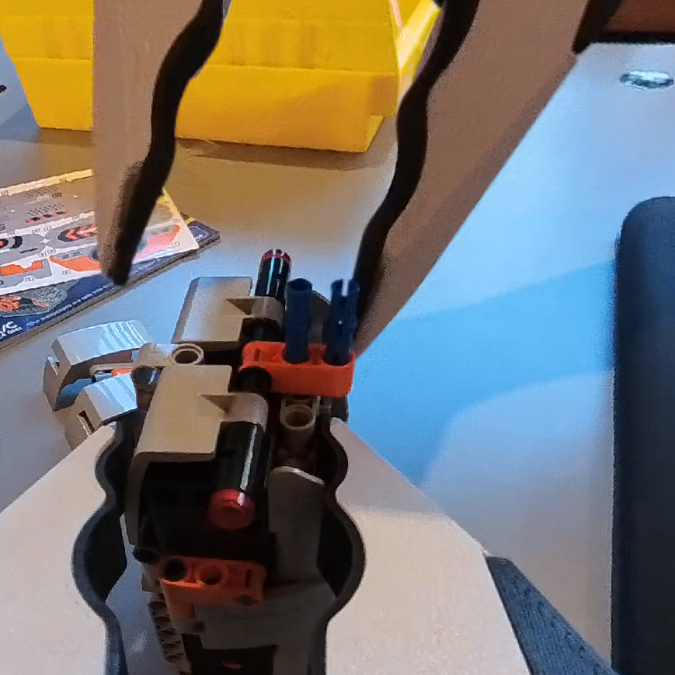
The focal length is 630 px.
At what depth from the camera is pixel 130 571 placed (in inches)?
8.07

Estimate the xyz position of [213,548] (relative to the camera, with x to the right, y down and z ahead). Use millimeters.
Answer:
(-25, 43, 119)

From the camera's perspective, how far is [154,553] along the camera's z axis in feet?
0.392

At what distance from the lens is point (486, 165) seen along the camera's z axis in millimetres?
132

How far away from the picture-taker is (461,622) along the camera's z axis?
80mm

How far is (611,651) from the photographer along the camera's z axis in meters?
0.197

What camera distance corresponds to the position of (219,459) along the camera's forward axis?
0.109 meters

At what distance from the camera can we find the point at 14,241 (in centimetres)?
37.9

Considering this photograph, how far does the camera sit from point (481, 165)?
131 millimetres

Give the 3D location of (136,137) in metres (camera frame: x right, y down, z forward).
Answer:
(-0.038, -0.035, 0.122)

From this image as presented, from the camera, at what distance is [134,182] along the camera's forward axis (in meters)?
0.123

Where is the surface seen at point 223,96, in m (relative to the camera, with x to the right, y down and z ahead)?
(-0.084, -0.156, 0.470)

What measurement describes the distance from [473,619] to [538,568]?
0.155 meters
